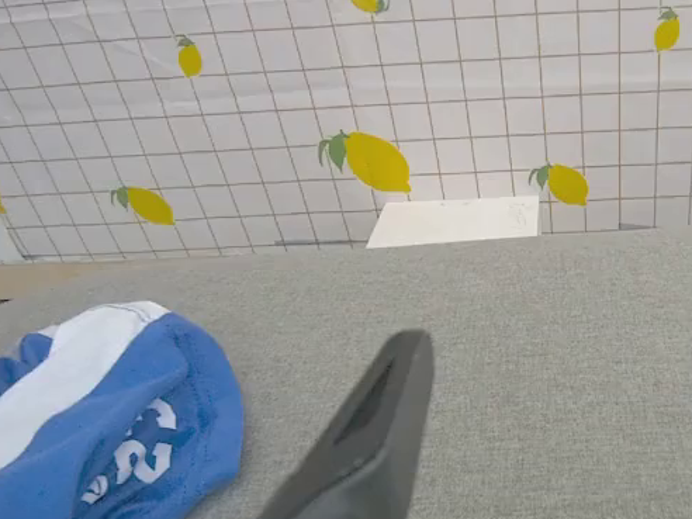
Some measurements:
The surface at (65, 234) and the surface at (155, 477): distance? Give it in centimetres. 92.7 centimetres
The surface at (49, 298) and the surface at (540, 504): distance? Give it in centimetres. 38.8 centimetres
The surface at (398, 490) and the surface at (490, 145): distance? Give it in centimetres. 85.9 centimetres
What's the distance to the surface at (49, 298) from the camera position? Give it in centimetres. 52.7 centimetres
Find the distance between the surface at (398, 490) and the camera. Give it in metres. 0.089 metres
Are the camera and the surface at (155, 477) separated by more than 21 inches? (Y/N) N
